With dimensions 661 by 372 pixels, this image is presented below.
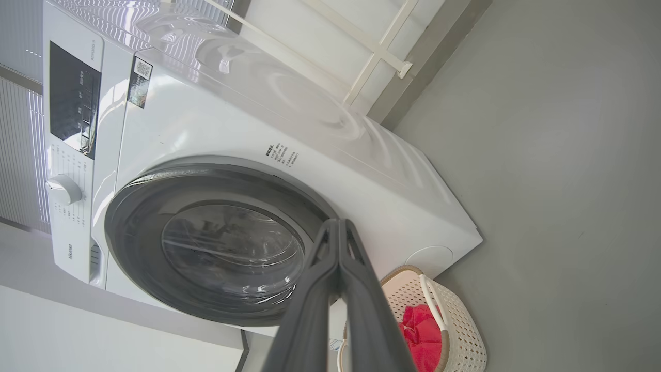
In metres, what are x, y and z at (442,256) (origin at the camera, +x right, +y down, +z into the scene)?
(0.235, 0.145, 0.523)

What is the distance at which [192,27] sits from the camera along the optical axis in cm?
51.9

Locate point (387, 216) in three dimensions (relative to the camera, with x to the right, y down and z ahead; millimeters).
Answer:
(106, 54, 466)

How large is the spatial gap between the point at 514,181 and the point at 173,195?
670 millimetres

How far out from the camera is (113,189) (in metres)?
0.434

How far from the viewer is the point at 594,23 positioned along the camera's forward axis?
503mm

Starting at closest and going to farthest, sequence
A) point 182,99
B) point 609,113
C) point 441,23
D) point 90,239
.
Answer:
point 182,99, point 609,113, point 90,239, point 441,23

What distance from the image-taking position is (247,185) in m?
0.383

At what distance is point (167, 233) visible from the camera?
1.622 ft

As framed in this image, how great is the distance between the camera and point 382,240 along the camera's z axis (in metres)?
0.500

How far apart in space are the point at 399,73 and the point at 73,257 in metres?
1.227

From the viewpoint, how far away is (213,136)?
383 mm

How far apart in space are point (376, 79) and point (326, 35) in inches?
11.41

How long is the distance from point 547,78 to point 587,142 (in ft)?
0.734

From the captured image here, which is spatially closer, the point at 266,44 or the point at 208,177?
the point at 208,177

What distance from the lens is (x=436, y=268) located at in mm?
540

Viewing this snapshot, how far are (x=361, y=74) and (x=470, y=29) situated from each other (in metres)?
0.456

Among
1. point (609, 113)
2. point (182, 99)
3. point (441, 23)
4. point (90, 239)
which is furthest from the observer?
point (441, 23)

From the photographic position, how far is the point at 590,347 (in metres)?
0.322

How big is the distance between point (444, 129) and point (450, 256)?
0.490 meters

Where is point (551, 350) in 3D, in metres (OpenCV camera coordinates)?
(0.333, 0.245, 0.361)

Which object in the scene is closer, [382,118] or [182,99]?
[182,99]

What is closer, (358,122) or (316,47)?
(358,122)
